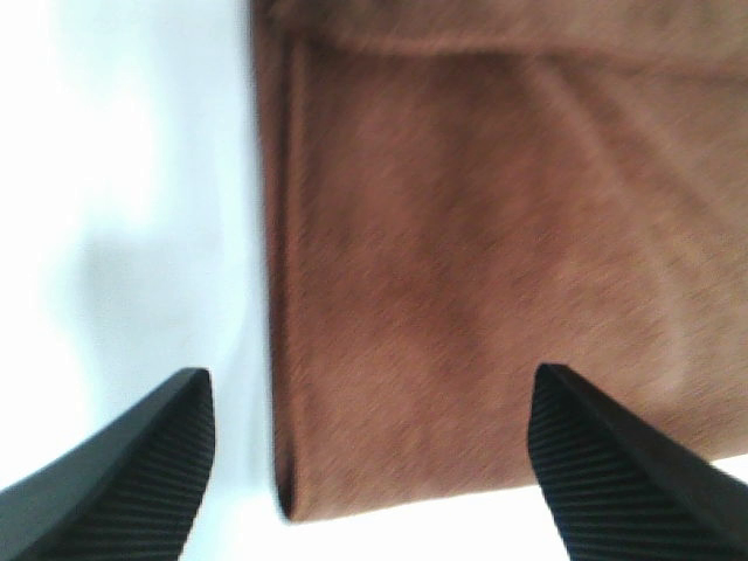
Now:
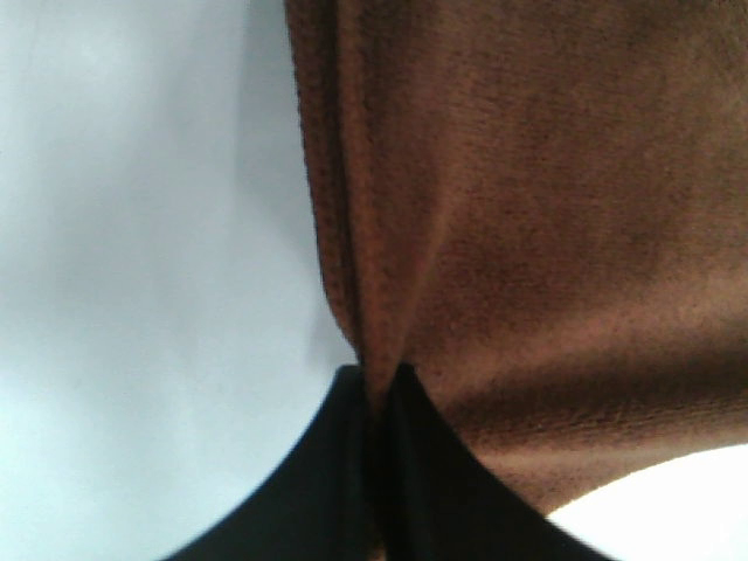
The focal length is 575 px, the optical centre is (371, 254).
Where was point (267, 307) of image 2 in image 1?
out of view
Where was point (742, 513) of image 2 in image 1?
out of view
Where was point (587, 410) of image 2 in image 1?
out of view
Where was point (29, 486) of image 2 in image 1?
out of view
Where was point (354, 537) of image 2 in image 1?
on the gripper
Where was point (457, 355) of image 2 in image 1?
out of view
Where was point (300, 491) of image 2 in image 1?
on the gripper
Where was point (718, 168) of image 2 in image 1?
out of view
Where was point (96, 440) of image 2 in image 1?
out of view
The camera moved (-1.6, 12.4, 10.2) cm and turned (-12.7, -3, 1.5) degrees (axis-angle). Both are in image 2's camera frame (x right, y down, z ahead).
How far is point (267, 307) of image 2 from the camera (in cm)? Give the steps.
In image 1: out of view, so can't triangulate
Estimated depth ≈ 14.1 cm
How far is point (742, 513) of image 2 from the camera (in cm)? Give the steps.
In image 1: out of view, so can't triangulate
Estimated depth ≈ 23.7 cm
